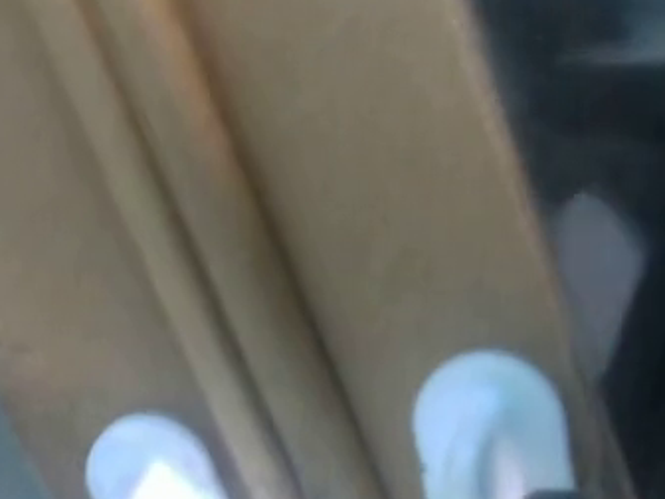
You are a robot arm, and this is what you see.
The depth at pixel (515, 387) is 0.131 m.
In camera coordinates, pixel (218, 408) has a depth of 0.142 m.
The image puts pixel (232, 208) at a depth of 0.135 m.
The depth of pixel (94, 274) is 0.142 m.
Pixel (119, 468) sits 0.147 m from the camera.
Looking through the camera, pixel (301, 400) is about 0.139 m away.
